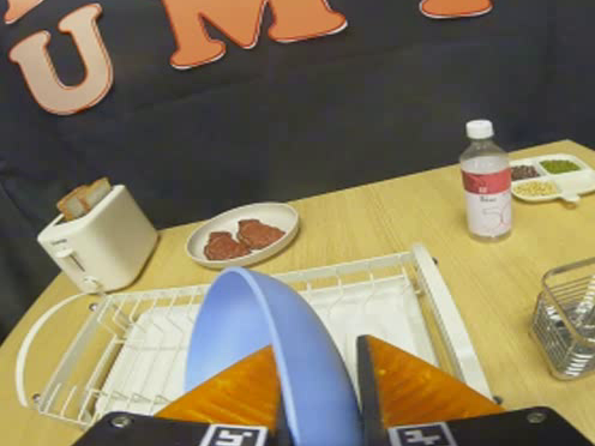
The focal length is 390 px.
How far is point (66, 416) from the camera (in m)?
0.317
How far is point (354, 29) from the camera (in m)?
0.654
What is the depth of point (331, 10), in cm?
63.8
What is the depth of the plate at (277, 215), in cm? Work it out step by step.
Physical size ≈ 19.9 cm
Opposite edges: (190, 257), (297, 215)
Apparent size = √((297 − 190)² + (257 − 215)²) = 115 px
Depth = focal length × physical size / apparent size = 390 × 19.9 / 115 = 67.5 cm
